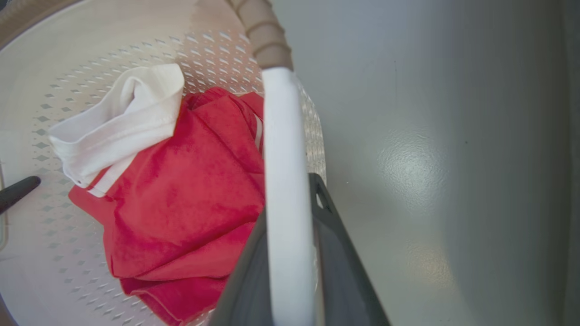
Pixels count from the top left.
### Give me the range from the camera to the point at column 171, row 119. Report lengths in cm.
Close to 15.3 centimeters.

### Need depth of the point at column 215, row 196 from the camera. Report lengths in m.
Approximately 0.156 meters.

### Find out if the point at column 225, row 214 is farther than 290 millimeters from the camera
No

